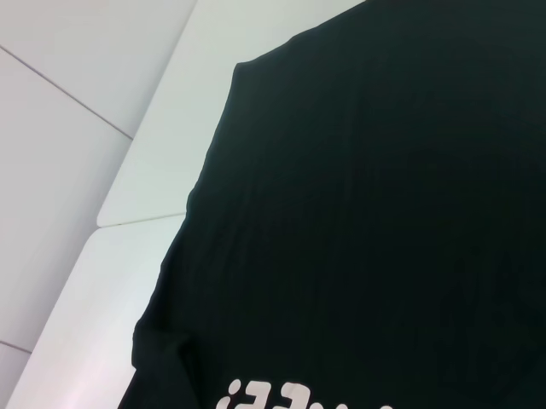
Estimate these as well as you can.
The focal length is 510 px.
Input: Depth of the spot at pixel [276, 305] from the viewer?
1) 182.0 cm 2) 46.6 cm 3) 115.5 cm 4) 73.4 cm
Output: 2)
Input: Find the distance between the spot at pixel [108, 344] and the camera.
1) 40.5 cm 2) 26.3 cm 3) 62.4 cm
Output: 3)
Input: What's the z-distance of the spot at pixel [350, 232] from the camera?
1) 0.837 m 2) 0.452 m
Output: 2)
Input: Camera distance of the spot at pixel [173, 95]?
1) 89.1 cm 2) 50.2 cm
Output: 1)
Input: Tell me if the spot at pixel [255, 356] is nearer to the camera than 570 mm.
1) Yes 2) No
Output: 1)
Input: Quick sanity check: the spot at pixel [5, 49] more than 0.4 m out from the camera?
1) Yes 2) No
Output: 1)
